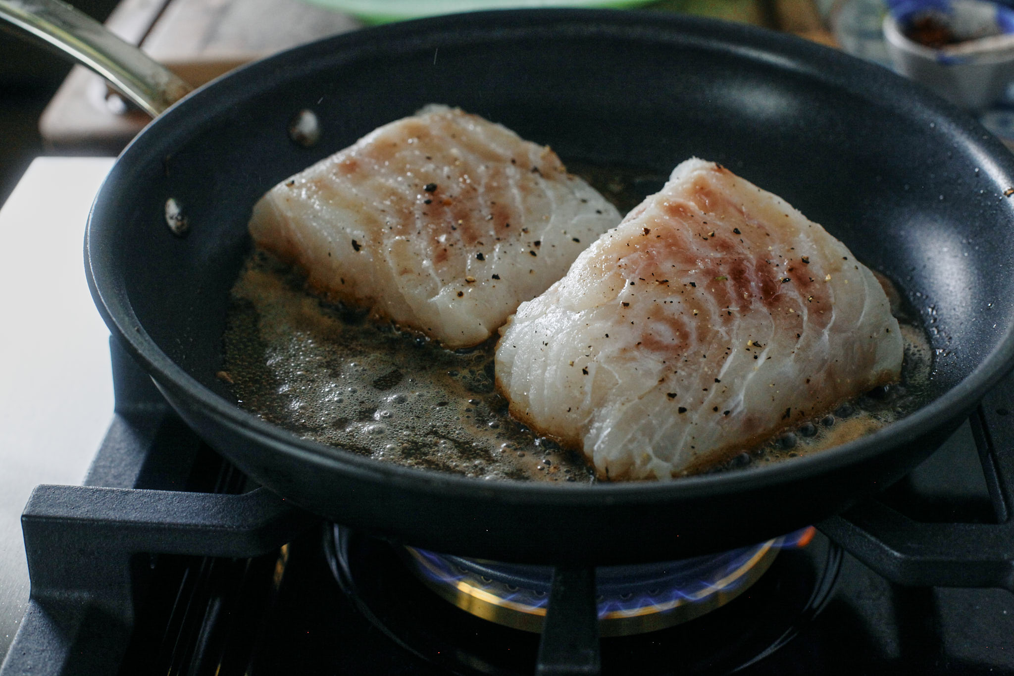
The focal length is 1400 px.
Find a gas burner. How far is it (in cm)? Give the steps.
Location: (613, 585)
Edge pixels: (430, 588), (810, 539)
Size in pixels = √((810 - 430)² + (588 - 539)²) = 383 px
True size ≈ 9.7 cm
Depth = focal length · true size / size in pixels = 1400 · 9.7 / 383 = 35.5 cm
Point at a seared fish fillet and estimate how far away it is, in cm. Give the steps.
Location: (697, 330)
Edge pixels: (502, 387), (876, 281)
Size in pixels = √((876 - 502)² + (387 - 281)²) = 389 px
True size ≈ 10.3 cm
Depth = focal length · true size / size in pixels = 1400 · 10.3 / 389 = 37.1 cm
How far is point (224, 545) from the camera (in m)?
0.331
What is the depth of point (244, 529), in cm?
32.8
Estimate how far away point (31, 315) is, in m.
0.441
